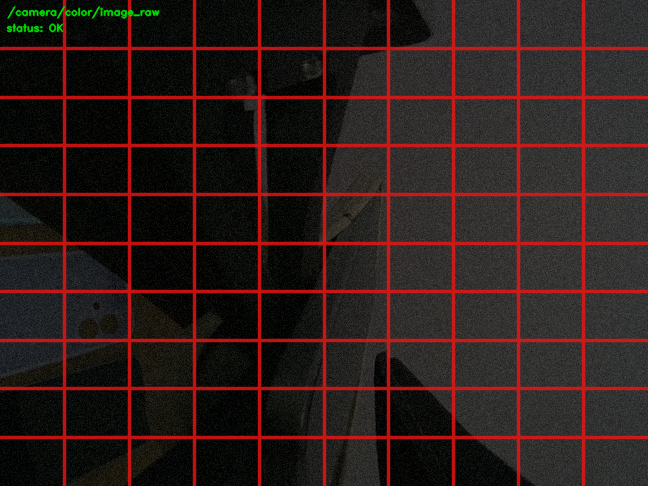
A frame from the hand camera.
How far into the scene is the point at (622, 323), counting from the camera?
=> About 40.5 centimetres.
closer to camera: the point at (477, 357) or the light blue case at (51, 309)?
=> The light blue case at (51, 309).
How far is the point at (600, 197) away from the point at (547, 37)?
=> About 18.1 centimetres.
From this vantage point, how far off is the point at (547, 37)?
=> About 42.3 centimetres.
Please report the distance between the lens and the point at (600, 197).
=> About 40.8 centimetres.
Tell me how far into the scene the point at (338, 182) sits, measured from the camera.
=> About 54.3 centimetres.
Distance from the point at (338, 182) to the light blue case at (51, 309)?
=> About 36.3 centimetres.
